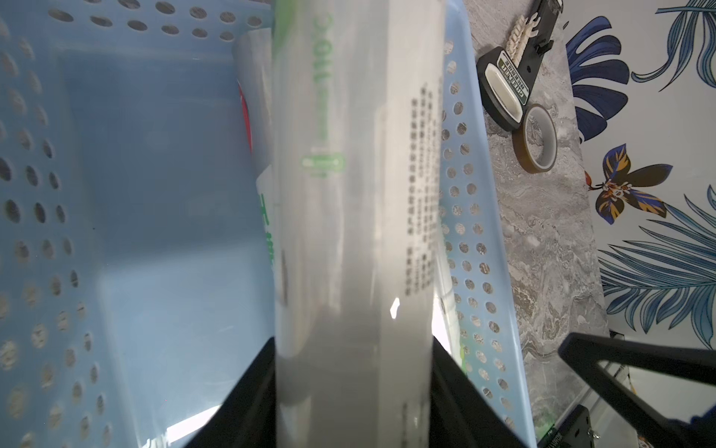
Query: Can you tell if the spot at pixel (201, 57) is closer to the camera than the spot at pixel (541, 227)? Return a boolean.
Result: true
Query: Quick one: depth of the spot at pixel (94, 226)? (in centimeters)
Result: 13.7 centimeters
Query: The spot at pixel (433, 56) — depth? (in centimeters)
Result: 6.2 centimeters
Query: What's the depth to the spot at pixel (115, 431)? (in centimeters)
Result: 13.7 centimeters
